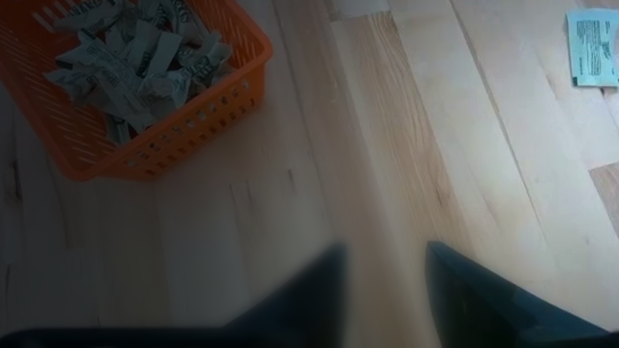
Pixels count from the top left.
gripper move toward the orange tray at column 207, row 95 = 82 mm left, 40 mm up and 84 mm forward.
